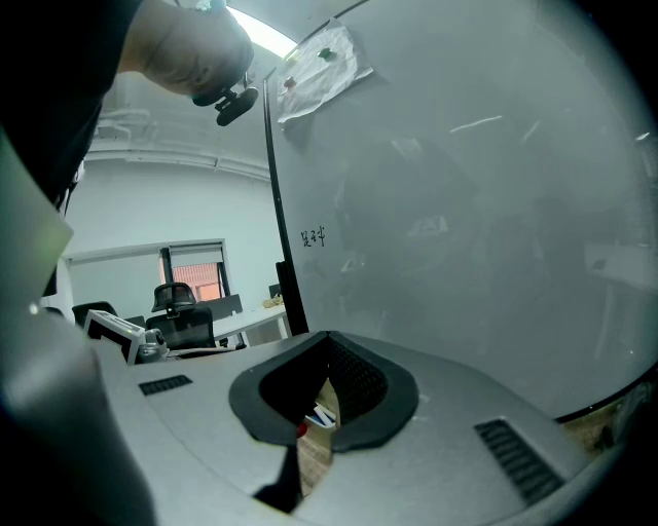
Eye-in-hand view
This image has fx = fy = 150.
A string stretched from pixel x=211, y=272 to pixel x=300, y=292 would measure 7.7 ft.
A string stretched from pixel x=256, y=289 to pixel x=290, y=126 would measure 7.6 ft.
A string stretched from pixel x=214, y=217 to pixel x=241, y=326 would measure 5.2 ft.
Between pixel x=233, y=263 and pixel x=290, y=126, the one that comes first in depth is pixel x=290, y=126.
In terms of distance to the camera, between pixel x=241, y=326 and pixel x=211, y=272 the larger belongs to pixel x=211, y=272.
